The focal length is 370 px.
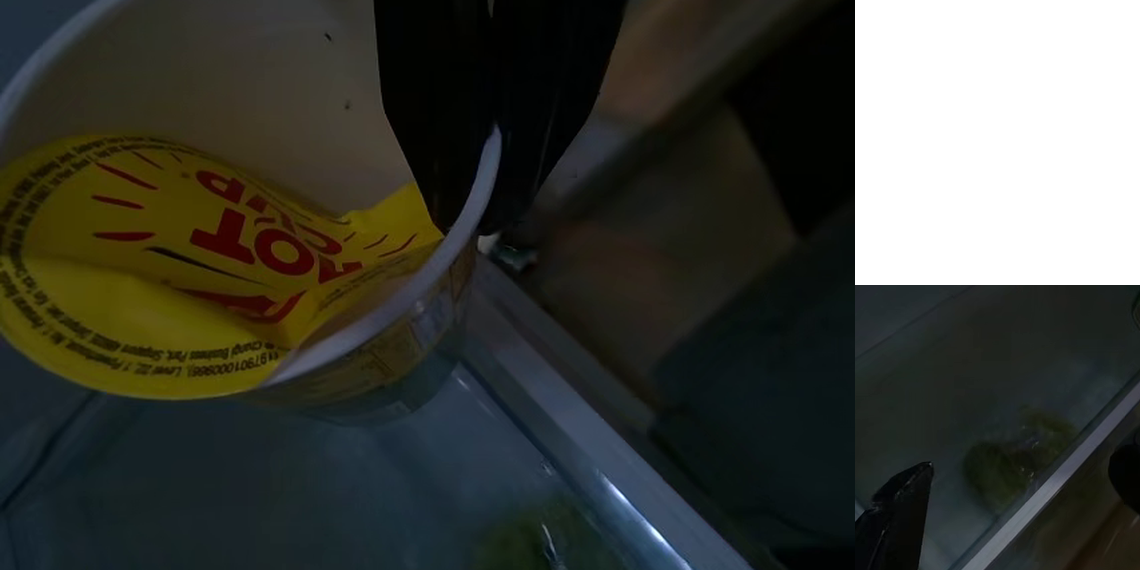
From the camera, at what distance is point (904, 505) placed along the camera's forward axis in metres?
0.086

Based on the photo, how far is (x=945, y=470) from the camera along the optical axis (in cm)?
44.7

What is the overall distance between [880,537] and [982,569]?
0.167 metres

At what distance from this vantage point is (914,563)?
0.305ft

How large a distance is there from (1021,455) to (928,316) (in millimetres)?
202

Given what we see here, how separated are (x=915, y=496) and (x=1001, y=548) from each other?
15.3 cm

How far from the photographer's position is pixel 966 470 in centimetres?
44.8

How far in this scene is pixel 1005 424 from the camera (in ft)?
1.597

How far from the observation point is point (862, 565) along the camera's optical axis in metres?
0.070

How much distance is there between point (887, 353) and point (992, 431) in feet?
0.528

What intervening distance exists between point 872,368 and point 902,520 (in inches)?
13.92

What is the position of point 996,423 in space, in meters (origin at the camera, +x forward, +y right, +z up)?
(0.487, -0.001, 0.006)

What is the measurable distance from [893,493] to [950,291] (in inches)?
15.75

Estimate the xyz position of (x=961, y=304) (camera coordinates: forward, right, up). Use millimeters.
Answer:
(458, -46, 154)

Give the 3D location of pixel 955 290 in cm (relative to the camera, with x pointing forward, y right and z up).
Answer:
(44.7, -5.1, 16.7)

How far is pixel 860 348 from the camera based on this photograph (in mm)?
390

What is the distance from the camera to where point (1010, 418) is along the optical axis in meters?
0.492

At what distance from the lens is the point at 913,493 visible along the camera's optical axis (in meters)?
0.093
